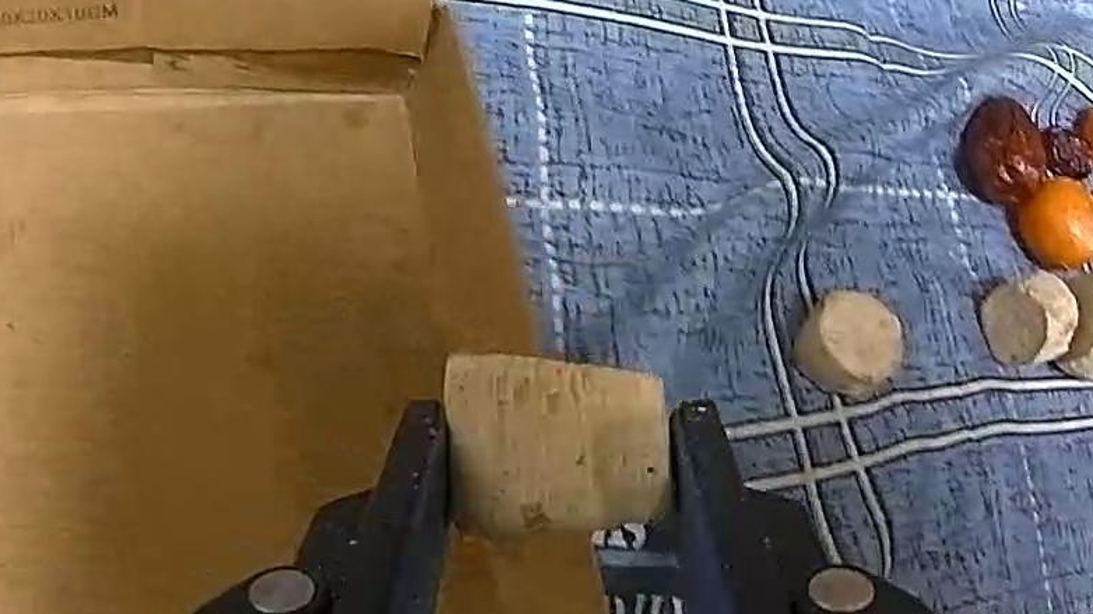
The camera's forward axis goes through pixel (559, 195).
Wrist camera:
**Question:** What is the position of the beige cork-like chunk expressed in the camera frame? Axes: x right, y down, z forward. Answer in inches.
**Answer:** [0.0, 1.2, 4.2]

